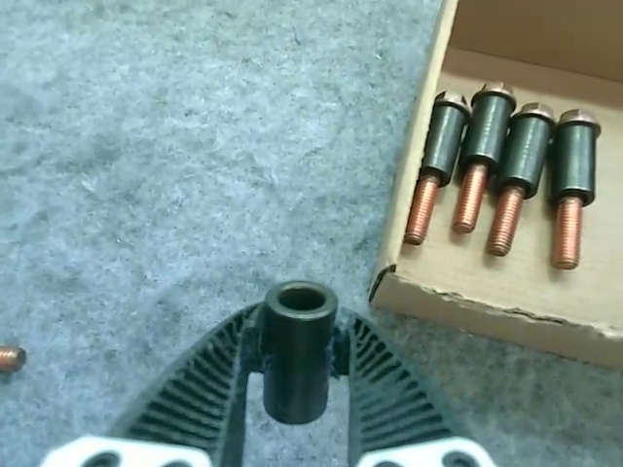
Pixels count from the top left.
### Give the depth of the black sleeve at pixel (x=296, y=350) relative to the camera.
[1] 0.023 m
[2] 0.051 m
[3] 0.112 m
[3]

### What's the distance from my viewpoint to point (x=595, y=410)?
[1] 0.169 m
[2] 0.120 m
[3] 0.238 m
[1]

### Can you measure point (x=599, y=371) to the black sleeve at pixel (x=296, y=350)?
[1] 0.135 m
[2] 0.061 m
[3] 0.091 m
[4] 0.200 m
[1]

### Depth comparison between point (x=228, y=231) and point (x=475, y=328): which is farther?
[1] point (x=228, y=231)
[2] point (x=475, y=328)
[1]

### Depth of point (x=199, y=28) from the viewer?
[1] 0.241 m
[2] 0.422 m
[1]

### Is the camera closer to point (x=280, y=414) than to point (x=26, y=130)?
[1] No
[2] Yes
[2]

